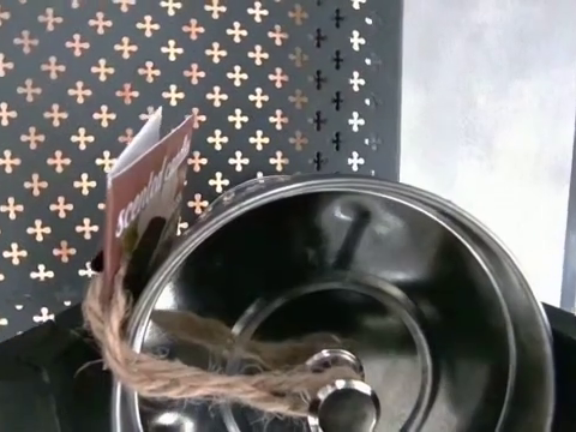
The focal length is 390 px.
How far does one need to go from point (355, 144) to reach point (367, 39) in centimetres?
4.3

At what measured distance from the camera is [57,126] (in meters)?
0.134

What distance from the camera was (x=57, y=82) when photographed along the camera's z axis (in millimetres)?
133

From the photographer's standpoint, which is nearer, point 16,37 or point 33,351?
point 33,351

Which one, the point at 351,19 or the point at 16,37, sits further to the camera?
the point at 351,19

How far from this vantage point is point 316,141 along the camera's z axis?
0.521 ft

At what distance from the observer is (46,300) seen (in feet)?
0.450

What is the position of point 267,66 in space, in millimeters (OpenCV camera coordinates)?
(-8, -58, 152)

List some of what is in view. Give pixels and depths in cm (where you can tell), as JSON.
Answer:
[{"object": "paper tag", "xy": [138, 198]}, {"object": "tin", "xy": [348, 313], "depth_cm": 9.2}]

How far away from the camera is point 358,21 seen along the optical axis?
15.7 cm

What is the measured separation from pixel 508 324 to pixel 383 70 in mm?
115

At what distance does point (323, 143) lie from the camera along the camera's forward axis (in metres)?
0.160

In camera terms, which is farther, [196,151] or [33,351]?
[196,151]

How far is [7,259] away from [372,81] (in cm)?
15.4

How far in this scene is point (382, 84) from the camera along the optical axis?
161 millimetres

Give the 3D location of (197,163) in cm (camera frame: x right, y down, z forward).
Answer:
(-3.5, -2.0, 14.9)

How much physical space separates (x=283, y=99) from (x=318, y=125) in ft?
0.058

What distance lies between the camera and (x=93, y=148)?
0.138 m
